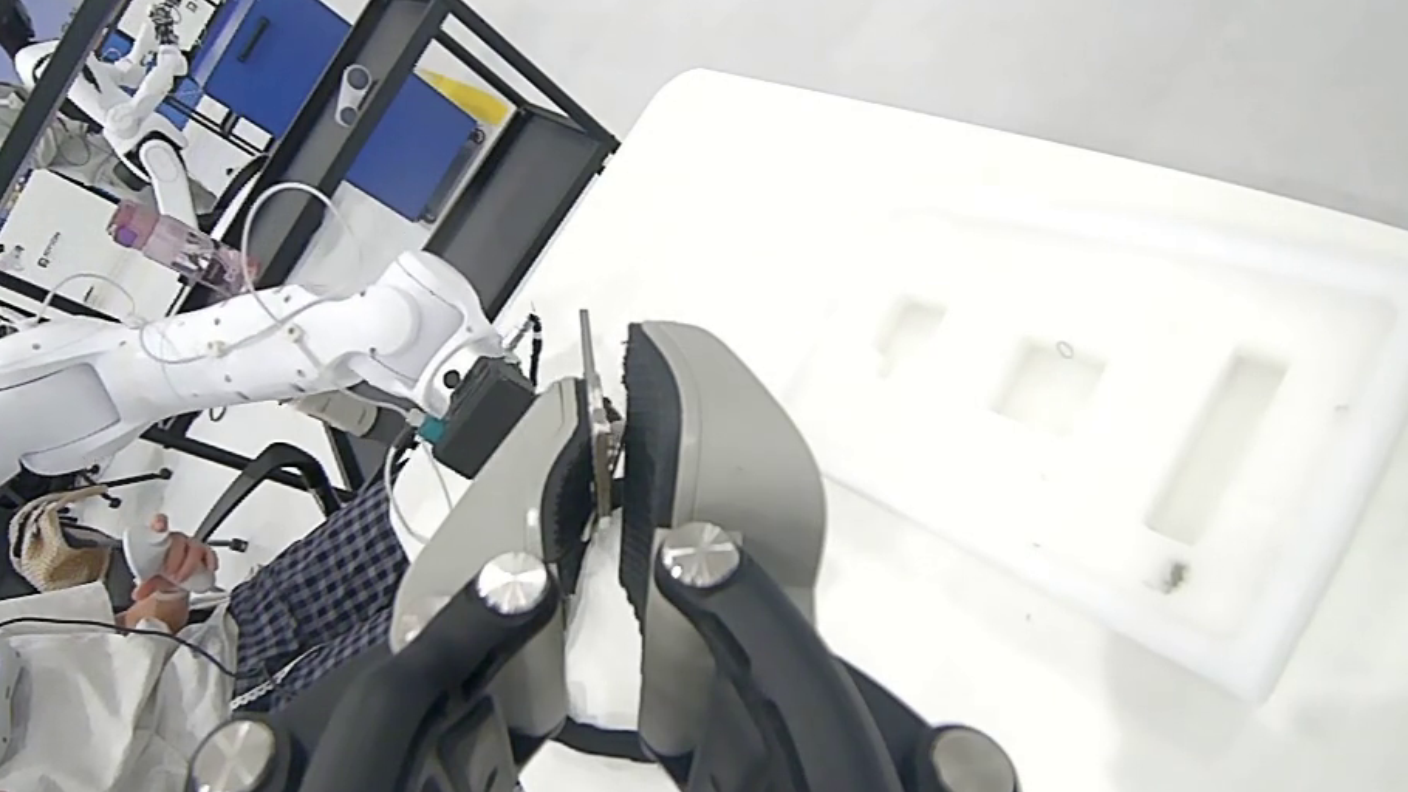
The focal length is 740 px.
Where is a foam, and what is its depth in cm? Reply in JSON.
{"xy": [1314, 469], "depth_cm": 31.1}
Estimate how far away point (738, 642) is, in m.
0.076
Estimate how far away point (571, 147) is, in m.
1.286
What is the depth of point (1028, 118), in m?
1.176
